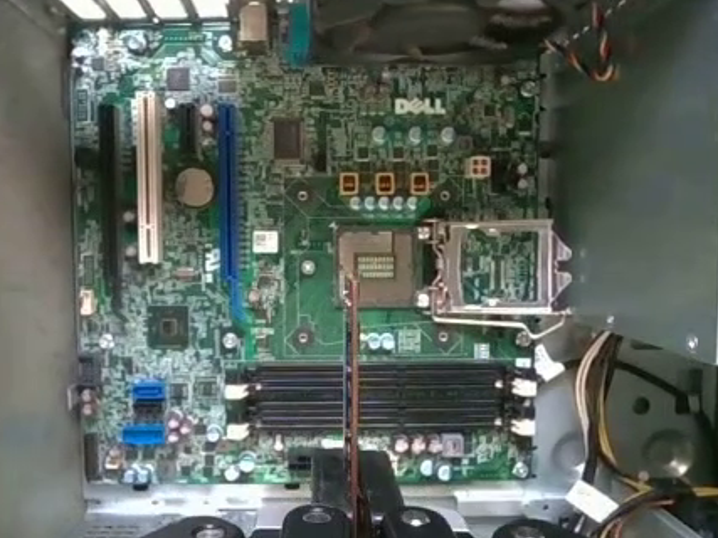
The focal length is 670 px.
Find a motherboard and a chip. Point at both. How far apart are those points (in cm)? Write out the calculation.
Motherboard: at (248, 174), depth ≈ 35.0 cm
Chip: at (286, 126), depth ≈ 34.6 cm
Offset in the image plane ≈ 3.1 cm
Depth offset = 35.0 - 34.6 = 0.4 cm
Total distance = √(offset in the image plane² + depth offset²) = √(3.1² + 0.4²) = 3.1 cm
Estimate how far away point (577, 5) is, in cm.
21.8
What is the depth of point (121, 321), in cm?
35.6
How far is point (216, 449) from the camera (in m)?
0.362
